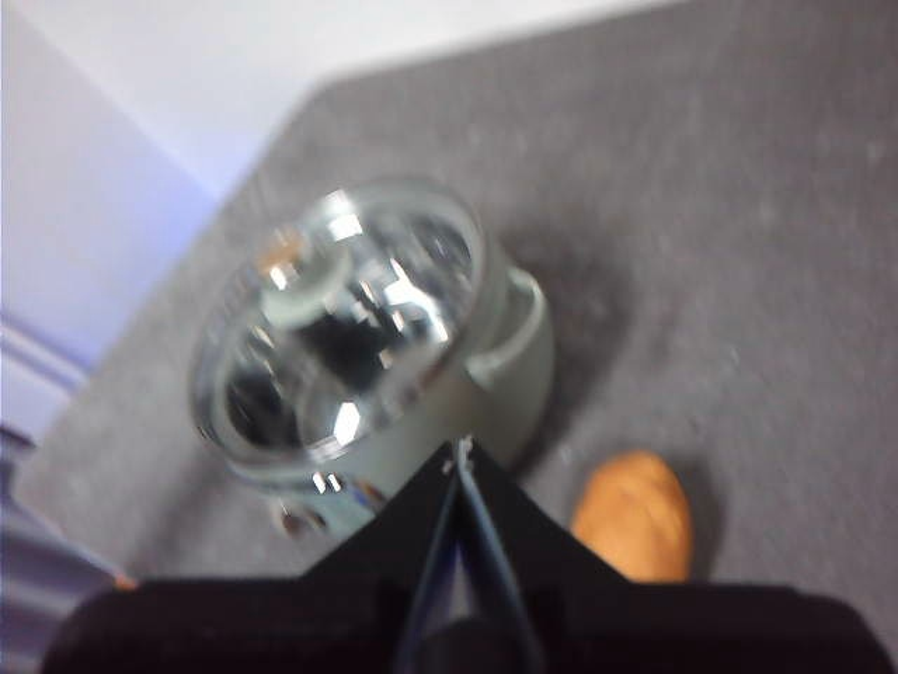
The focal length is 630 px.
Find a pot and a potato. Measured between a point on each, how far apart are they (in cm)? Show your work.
Pot: pixel (512, 353), depth: about 36.0 cm
Potato: pixel (634, 518), depth: about 34.2 cm
Gap across the image: about 10.9 cm
Depth gap = 36.0 - 34.2 = 1.8 cm
Distance = sqrt(gap across the image^2 + depth gap^2) = sqrt(10.9^2 + 1.8^2) = 11.0 cm
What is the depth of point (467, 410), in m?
0.382
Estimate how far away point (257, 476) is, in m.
0.388
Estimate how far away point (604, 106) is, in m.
0.648
